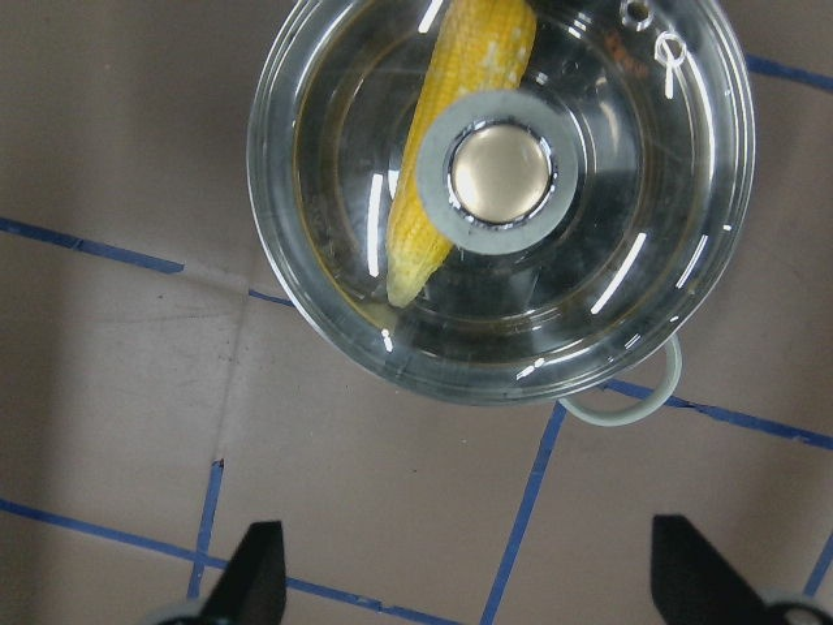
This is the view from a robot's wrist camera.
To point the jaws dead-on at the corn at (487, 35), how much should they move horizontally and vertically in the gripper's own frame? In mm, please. 23 millimetres right; 182 millimetres up
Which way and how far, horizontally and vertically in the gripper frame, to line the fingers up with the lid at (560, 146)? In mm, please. 46 millimetres right; 115 millimetres up
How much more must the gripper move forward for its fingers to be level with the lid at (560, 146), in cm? 10.1 centimetres
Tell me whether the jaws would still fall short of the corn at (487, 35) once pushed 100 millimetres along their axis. yes
